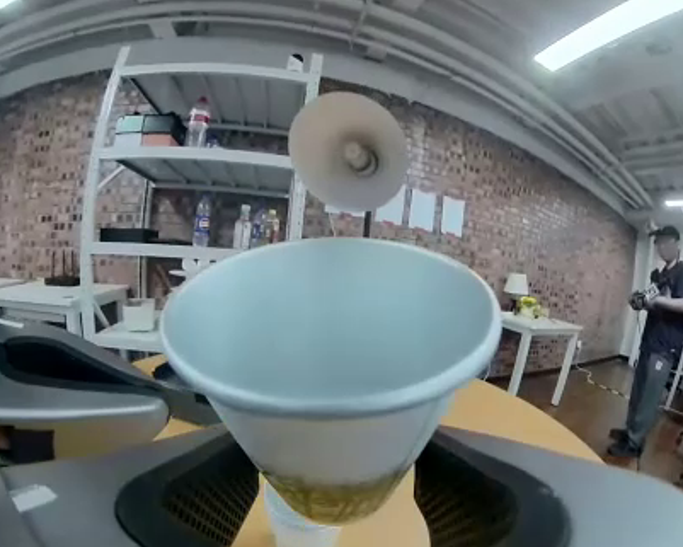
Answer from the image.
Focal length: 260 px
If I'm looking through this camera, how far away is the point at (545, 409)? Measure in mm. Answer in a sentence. From where the picture was taken, the point at (545, 409) is about 1652 millimetres away.
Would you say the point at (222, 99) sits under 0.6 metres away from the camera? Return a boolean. False
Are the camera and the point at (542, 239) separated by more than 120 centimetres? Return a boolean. True
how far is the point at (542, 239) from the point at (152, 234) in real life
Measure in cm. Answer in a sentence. Between the point at (152, 234) and the point at (542, 239), the distance is 312.1 centimetres.
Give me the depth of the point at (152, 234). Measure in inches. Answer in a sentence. The point at (152, 234) is at a depth of 40.1 inches.
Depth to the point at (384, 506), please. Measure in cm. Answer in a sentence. The estimated depth of the point at (384, 506) from the camera is 22.7 centimetres.
